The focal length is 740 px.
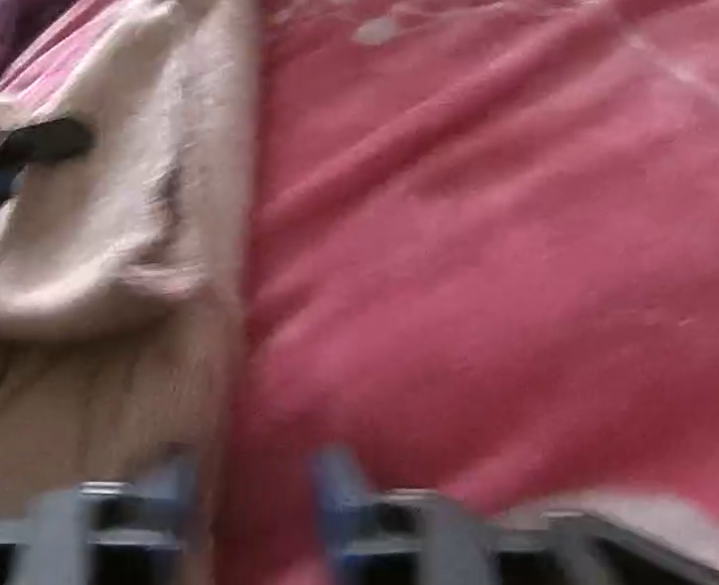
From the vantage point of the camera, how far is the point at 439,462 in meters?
0.15

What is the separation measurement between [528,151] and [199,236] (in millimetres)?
99

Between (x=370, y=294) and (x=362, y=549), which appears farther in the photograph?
(x=370, y=294)

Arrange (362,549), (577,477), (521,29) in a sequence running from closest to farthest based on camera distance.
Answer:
(362,549) < (577,477) < (521,29)

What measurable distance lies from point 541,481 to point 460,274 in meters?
0.06

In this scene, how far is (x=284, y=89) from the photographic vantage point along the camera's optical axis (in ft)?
0.93

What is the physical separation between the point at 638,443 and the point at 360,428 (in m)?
0.06

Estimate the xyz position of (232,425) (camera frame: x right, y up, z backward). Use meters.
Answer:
(-0.032, -0.034, -0.185)

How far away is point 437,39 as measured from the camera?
247 mm

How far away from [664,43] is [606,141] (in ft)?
0.13

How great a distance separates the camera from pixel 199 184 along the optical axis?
0.24 meters

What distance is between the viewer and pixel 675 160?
160 millimetres

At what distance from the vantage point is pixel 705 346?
132 mm

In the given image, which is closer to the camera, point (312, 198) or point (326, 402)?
point (326, 402)

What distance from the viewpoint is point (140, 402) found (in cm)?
18.3

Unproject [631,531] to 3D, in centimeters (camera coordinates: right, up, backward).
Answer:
(3.5, -3.0, -8.6)

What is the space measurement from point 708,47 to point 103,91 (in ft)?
0.81

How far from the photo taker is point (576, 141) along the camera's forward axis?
183 mm

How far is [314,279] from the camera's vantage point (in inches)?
8.07

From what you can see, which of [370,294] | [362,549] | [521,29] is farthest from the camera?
[521,29]

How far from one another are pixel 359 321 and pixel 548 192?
0.06m

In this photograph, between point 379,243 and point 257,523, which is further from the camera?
point 379,243

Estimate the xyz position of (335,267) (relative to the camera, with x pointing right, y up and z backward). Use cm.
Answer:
(-0.7, 0.7, -20.3)
